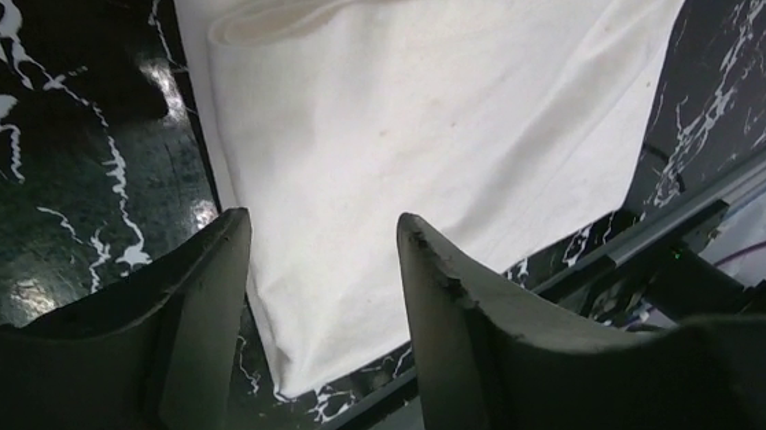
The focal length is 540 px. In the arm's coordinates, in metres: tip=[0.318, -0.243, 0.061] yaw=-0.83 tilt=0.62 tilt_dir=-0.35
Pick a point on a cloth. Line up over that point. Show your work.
Cloth: pixel (439, 0)
Spot straight below the gripper: (272, 169)
Error right in the image ≈ 0.048 m
Error up in the image ≈ 0.051 m
Image right, in the arm's axes = (cos(yaw), sin(yaw)) = (cos(-0.83), sin(-0.83)) = (0.675, -0.738)
Image up, in the arm's axes = (-sin(yaw), cos(yaw)) = (0.738, 0.675)
Move = error right · image right + error up · image up = 0.048 · (0.675, -0.738) + 0.051 · (0.738, 0.675) = (0.070, -0.001) m
New position = tip + move = (0.318, -0.243) + (0.070, -0.001) = (0.388, -0.244) m
Length of the move = √(0.070² + (-0.001)²) = 0.070 m
Already lined up (within 0.02 m)? 0.070 ≥ 0.02, so no
